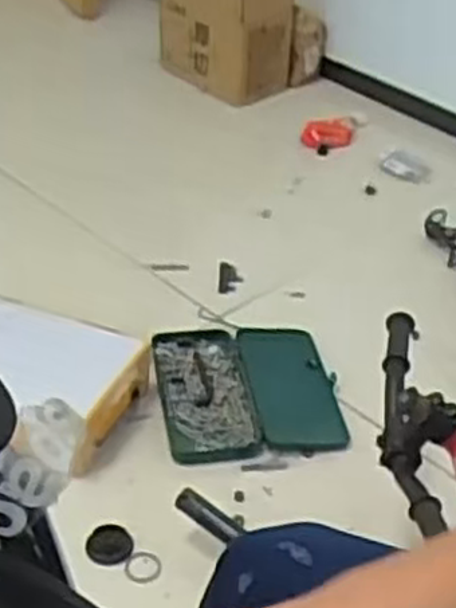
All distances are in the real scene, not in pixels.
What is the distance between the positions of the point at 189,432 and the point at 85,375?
0.161 meters

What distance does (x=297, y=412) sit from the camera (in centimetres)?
130.8

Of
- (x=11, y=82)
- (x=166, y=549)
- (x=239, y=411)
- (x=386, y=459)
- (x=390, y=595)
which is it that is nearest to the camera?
(x=390, y=595)

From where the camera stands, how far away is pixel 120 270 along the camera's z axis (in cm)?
154.2

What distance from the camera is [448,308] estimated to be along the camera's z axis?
5.021ft

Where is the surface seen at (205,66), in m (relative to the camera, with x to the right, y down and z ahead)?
(-0.045, -0.486, 2.033)

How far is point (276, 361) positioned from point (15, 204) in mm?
563

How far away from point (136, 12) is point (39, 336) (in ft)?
3.844

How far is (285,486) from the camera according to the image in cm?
122.4

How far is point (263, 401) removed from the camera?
1.313m

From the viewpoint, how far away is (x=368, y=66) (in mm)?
2148

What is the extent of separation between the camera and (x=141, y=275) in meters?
1.545

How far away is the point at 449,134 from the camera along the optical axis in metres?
1.944

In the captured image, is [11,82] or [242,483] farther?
[11,82]

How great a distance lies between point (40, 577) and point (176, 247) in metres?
1.161

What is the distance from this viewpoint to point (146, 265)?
1.556m

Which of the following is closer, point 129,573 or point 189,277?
point 129,573

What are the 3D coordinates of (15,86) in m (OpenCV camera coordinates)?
(-0.418, -0.425, 1.945)

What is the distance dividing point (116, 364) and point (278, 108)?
37.18 inches

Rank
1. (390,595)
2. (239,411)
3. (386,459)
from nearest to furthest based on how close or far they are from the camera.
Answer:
(390,595)
(386,459)
(239,411)

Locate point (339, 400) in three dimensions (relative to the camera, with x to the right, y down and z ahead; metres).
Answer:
(0.158, 0.136, 1.342)

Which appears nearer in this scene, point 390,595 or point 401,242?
point 390,595

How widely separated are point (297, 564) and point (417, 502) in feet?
1.510
